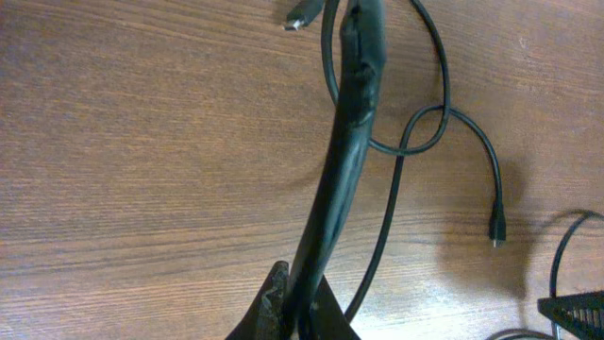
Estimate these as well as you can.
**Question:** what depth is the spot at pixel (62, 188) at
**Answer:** I'd estimate 7.9 inches.

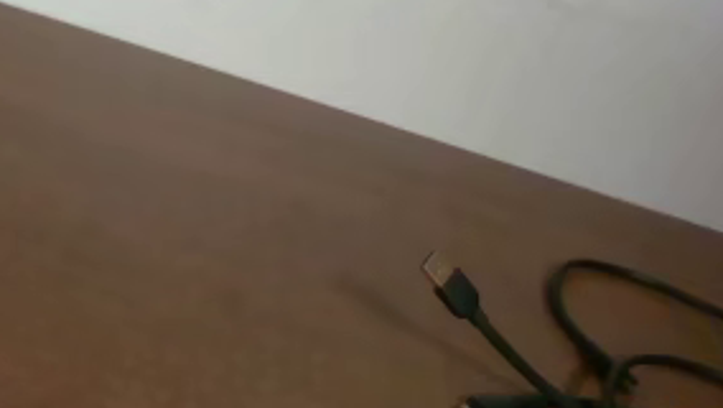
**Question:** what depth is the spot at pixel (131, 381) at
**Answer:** I'd estimate 13.1 inches.

